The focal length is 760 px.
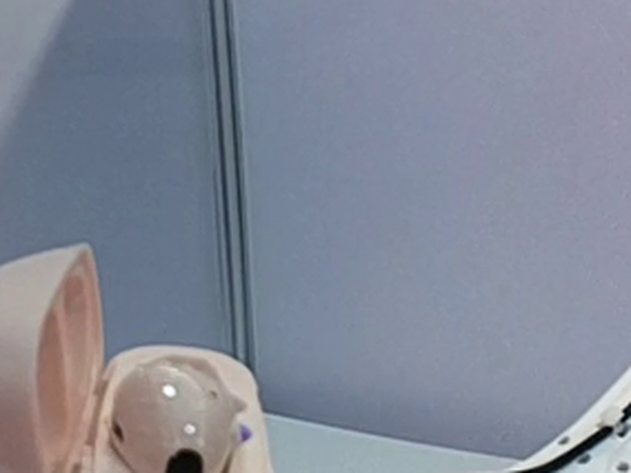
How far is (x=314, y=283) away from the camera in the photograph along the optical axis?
1.046 meters

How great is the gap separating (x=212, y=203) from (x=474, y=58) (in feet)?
1.354

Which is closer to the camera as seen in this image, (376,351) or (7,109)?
(7,109)

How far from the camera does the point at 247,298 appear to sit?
43.39 inches

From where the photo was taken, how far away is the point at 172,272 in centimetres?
97.5

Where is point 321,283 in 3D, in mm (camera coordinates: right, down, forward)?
(8, 63, 1038)

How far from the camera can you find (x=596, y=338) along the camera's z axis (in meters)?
0.865

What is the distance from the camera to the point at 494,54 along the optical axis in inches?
33.92

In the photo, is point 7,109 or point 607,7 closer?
point 7,109

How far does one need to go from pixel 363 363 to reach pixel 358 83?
373 mm

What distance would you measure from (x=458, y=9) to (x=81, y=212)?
19.78 inches

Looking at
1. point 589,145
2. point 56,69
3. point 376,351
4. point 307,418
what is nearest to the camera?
point 56,69

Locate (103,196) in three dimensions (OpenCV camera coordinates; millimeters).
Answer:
(-246, -46, 854)

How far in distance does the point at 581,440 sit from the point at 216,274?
0.798m

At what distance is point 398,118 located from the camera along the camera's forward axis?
93.8 centimetres

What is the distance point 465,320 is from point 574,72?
330 mm

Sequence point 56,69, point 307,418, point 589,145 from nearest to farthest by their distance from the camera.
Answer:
point 56,69 < point 589,145 < point 307,418

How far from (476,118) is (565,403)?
1.190ft

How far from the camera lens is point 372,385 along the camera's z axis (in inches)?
40.50

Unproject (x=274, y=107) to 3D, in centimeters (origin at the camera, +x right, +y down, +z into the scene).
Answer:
(-5.5, -17.5, 102.2)

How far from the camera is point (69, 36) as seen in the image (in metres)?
0.788

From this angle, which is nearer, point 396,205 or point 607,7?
point 607,7

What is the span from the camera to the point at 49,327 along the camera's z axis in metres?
0.077
